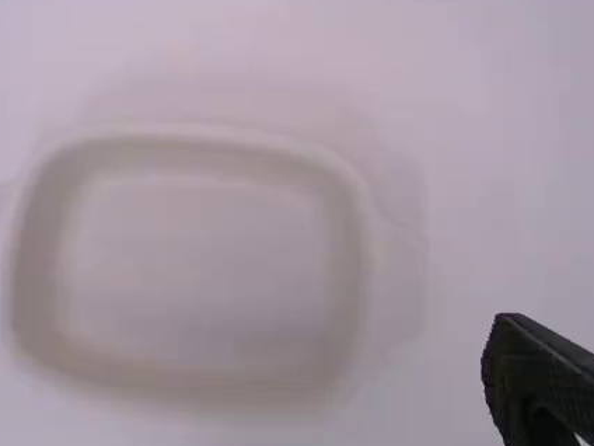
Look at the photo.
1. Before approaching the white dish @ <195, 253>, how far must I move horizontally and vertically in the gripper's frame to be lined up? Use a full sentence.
The in-plane displacement from the gripper axis to the white dish @ <195, 253> amounts to 18 mm to the left and 120 mm down.
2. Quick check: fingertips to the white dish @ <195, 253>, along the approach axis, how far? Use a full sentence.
Counting only the direction the gripper points, the white dish @ <195, 253> is ahead of the jaw tips by 187 mm.
